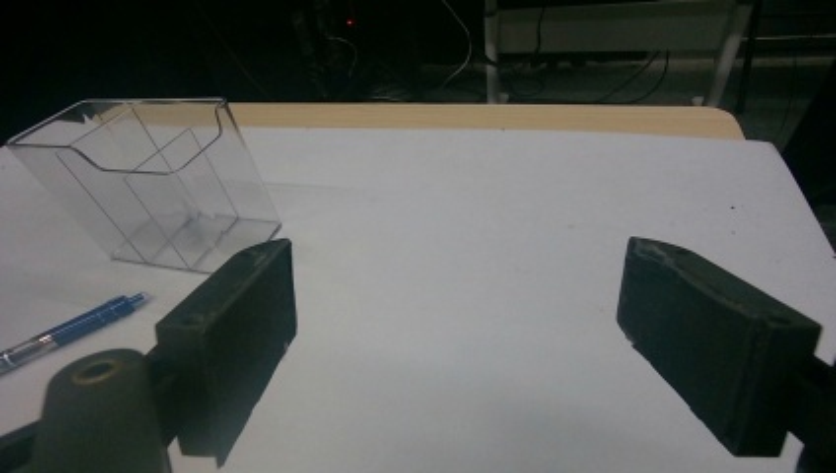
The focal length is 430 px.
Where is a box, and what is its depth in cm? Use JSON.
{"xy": [148, 182], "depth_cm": 23.8}
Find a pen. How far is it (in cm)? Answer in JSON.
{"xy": [69, 328], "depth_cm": 26.3}
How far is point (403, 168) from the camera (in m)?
0.36
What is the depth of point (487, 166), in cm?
34.5
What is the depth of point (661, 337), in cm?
8.5
